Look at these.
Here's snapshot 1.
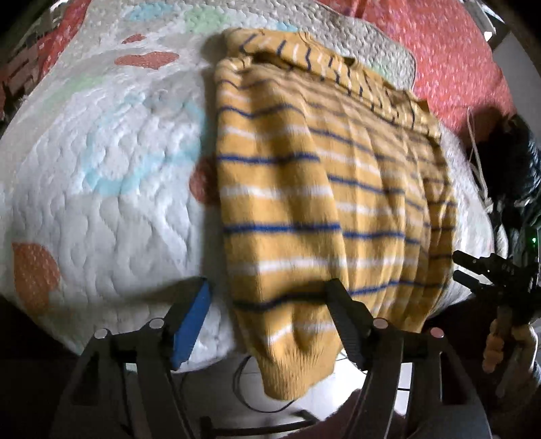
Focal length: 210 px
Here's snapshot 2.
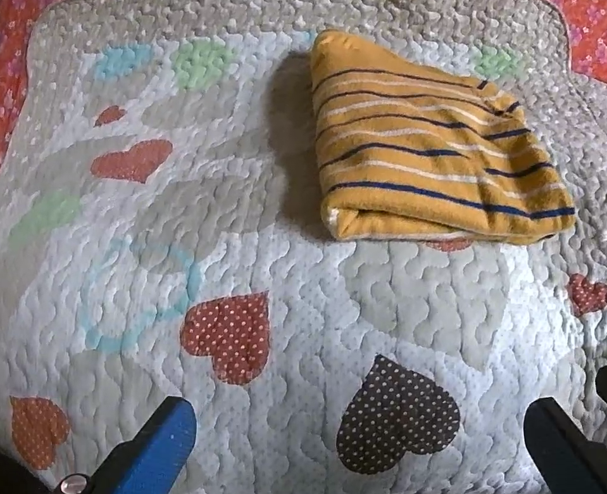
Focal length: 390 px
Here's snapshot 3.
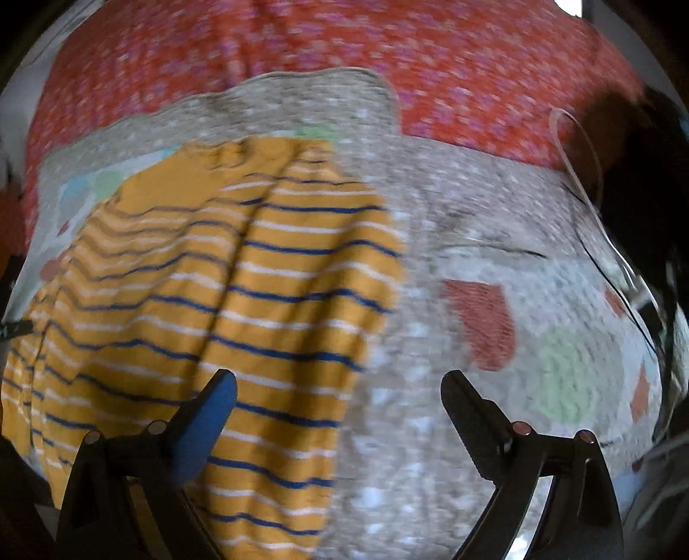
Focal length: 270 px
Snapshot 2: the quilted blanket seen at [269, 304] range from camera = 24.3 cm.
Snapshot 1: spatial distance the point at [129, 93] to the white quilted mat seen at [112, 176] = 8.8 cm.
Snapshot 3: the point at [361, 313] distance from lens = 15.6 cm.
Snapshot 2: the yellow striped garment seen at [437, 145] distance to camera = 27.5 cm.
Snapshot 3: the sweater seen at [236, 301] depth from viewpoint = 16.5 cm.
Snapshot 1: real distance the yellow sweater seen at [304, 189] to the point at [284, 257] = 3.9 cm.
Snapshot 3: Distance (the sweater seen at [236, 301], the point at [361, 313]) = 8.2 cm.
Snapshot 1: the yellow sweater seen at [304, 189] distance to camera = 11.3 cm.
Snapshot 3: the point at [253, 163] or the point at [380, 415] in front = The point at [380, 415].
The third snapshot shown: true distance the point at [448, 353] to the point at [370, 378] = 5.1 cm.
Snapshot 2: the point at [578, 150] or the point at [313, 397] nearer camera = The point at [313, 397].
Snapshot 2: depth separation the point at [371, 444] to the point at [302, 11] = 26.1 cm.
